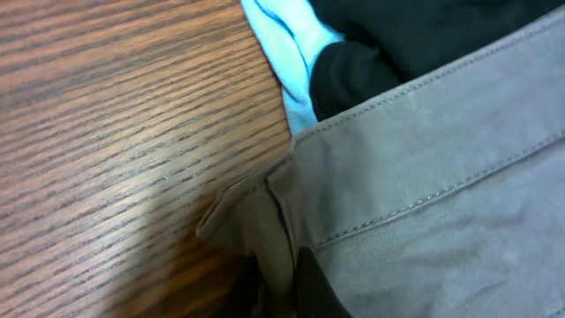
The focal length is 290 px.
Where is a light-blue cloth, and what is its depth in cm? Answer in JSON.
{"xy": [287, 44], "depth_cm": 11.5}
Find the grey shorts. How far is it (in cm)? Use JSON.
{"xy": [424, 177], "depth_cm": 11.3}
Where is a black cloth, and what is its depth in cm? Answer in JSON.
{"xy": [397, 36], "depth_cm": 11.1}
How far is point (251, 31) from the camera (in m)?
0.120
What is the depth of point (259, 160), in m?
0.112
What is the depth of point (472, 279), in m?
0.112
